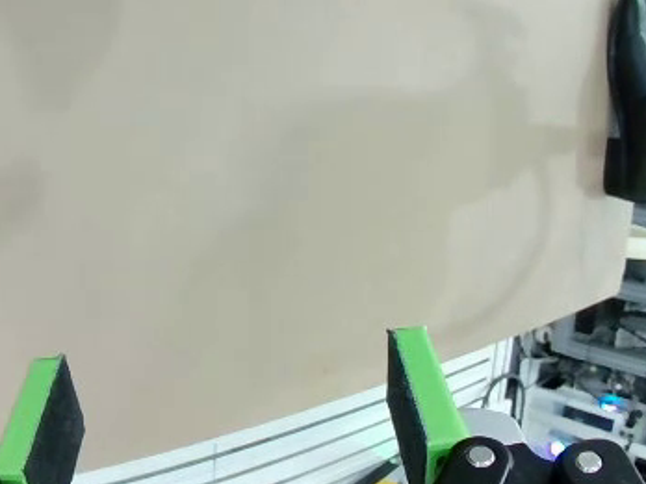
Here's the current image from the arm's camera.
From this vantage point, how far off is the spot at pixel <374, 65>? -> 0.480 m
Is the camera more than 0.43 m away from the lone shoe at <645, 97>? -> yes
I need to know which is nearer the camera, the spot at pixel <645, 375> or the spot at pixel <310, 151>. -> the spot at pixel <310, 151>
